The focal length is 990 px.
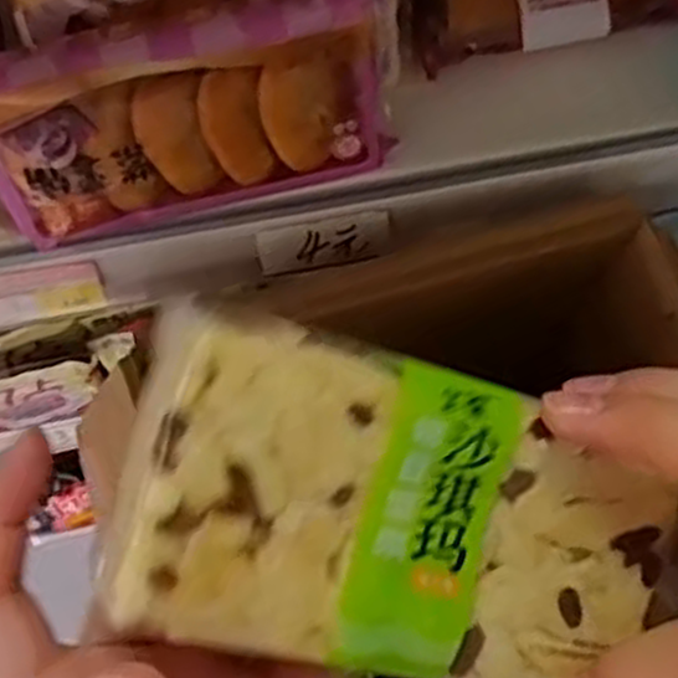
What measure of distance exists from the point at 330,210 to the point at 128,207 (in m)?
0.103

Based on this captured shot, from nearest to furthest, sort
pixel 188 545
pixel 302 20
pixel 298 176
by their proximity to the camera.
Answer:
pixel 188 545, pixel 302 20, pixel 298 176

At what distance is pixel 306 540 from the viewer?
0.250 meters

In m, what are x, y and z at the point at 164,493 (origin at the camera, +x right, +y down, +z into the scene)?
(-0.041, 0.036, 0.236)

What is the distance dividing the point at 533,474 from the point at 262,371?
0.082 metres

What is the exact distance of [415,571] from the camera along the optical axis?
0.835ft

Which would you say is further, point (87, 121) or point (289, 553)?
point (87, 121)

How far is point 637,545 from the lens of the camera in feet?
0.920

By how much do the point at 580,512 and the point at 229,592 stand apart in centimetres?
9.9

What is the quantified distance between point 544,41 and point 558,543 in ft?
1.031

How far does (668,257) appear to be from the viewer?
492mm

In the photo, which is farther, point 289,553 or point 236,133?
point 236,133

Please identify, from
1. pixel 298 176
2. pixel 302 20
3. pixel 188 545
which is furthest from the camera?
pixel 298 176

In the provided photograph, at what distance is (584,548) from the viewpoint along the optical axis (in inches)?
10.87

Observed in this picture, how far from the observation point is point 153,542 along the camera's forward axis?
0.236m

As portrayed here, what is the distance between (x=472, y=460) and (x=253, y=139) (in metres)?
0.261

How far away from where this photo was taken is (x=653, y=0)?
20.04 inches

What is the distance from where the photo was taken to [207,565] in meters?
0.241

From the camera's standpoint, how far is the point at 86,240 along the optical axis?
19.38 inches

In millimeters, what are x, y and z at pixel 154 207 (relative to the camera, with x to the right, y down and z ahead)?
(-91, -65, 489)

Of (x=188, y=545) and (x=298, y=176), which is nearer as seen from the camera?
(x=188, y=545)

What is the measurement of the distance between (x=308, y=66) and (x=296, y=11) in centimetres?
2.5

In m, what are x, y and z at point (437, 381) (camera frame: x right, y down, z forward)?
(0.025, 0.011, 0.254)
